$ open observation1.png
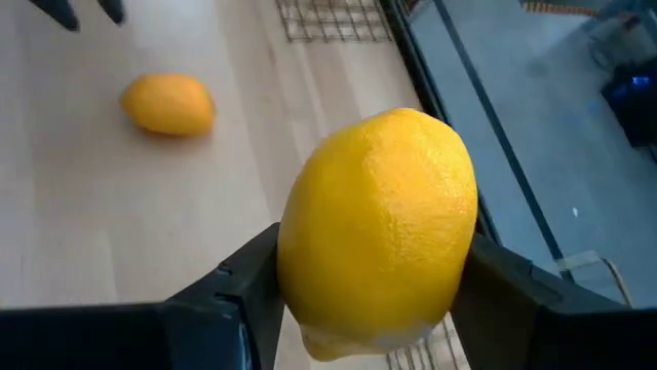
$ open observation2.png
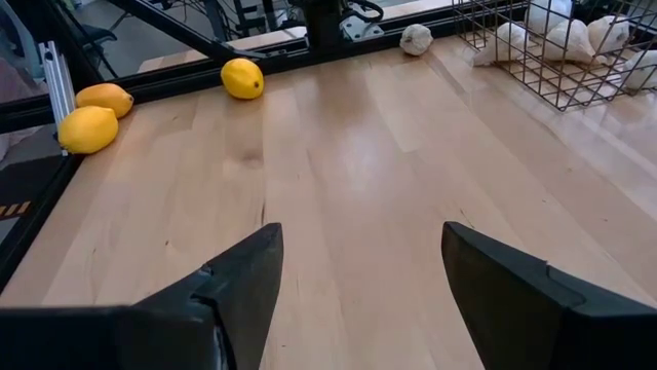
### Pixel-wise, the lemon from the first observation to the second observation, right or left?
left

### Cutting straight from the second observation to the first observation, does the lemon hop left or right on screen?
right

